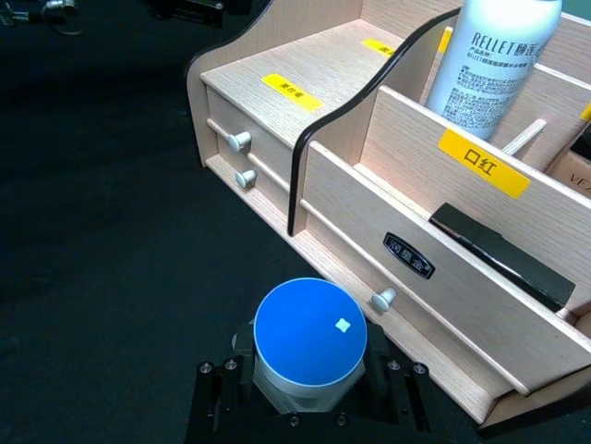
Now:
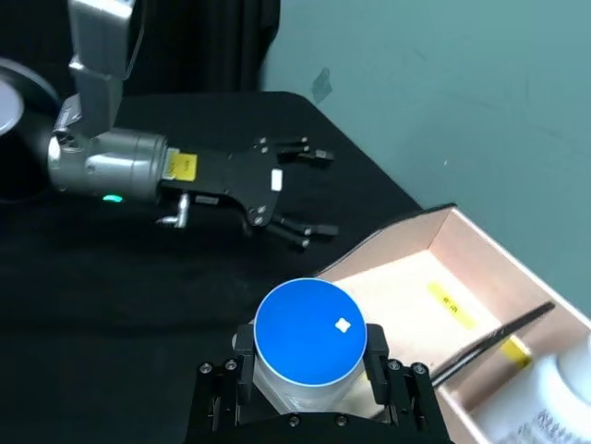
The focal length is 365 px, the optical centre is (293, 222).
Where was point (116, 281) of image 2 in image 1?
[41, 134]
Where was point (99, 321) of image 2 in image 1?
[31, 168]
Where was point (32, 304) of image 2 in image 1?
out of view
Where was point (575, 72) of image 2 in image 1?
out of view
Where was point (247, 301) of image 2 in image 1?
[189, 124]
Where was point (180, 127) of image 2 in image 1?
out of view
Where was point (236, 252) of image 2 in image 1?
[168, 89]
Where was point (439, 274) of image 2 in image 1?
[374, 33]
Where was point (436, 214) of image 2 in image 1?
out of view
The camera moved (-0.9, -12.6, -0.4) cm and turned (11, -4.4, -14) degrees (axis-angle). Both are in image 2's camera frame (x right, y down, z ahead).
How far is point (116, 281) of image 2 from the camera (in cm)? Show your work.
In image 1: (41, 134)
Lens distortion: small
Without the rotation = (41, 134) rotated by (-11, 4.4, 14) degrees = (107, 158)
Disparity in y = 158 − 281 = -123 px
Pixels from centre = 158 − 222 = -64 px
Depth = (focal length × move down − pixels from centre × move ahead) / disparity = (365 × (-12.6) − (-64) × (-0.4)) / (-123) = (-4599 − 25.6) / (-123) = -4624.6 / (-123) = 37.6 cm
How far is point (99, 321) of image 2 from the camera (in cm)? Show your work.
In image 1: (31, 168)
Lens distortion: small
Without the rotation = (31, 168) rotated by (-11, 4.4, 14) degrees = (88, 185)
Disparity in y = 185 − 321 = -136 px
Pixels from centre = 185 − 222 = -37 px
Depth = (focal length × move down − pixels from centre × move ahead) / disparity = (365 × (-12.6) − (-37) × (-0.4)) / (-136) = (-4599 − 14.8) / (-136) = -4613.8 / (-136) = 33.9 cm
